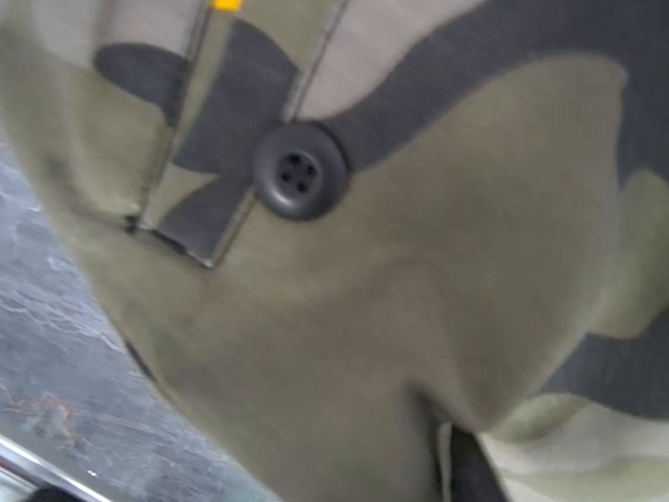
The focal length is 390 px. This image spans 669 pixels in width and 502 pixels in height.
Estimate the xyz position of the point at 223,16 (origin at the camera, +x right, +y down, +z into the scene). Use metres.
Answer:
(-0.020, -0.042, 0.077)

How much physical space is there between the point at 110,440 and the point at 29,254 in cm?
8.7

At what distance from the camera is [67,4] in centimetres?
8.3

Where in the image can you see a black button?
[298,169]

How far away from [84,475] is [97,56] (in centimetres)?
21.3

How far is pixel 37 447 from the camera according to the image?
209 millimetres

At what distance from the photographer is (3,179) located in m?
0.154

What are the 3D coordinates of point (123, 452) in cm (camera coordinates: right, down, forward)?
(-9.4, 8.5, 20.4)

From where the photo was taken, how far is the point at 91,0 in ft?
0.268

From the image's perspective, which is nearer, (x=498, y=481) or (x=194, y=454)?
(x=498, y=481)

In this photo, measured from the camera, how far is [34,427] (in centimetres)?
20.4

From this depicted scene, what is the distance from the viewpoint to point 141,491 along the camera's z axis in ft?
0.747

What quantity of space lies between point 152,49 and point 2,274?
5.22 inches

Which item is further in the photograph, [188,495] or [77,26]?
[188,495]

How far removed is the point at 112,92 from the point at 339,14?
0.050 metres

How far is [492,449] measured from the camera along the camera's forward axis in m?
0.095

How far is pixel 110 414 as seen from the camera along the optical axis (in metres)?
0.195

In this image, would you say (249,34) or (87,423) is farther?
(87,423)
